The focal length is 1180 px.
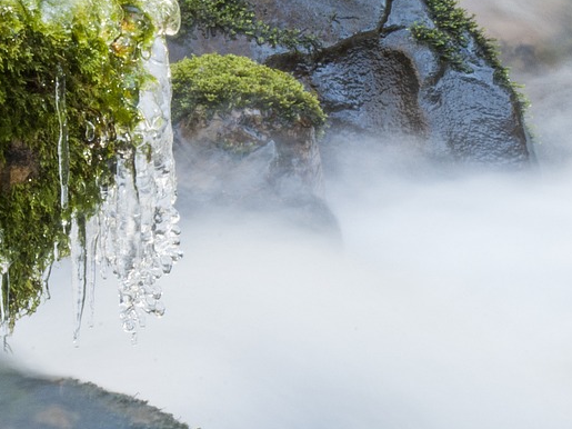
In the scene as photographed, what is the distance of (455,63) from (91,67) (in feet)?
10.2

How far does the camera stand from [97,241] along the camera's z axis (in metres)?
3.95

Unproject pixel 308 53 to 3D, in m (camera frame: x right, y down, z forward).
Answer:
(0.12, -0.85, 6.24)

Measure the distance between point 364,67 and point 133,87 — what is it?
284cm

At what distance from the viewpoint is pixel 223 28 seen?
6.27 metres

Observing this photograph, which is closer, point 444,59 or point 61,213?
point 61,213

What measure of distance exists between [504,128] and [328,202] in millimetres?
1122

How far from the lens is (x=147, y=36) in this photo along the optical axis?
12.1ft

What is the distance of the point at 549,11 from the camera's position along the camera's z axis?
7.34 metres

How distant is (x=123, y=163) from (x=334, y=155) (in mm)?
2551

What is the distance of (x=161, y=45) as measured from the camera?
3.78m

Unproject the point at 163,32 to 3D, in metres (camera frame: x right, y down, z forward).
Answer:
(-0.39, -0.59, 3.83)

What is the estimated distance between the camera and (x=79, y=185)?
382 cm

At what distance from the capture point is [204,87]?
550 centimetres

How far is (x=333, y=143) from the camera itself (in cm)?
618

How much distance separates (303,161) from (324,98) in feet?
2.58

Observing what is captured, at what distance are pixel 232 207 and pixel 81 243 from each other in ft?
4.74

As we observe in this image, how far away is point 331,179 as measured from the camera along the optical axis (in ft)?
20.0

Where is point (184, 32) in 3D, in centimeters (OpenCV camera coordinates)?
(-53, -96, 626)
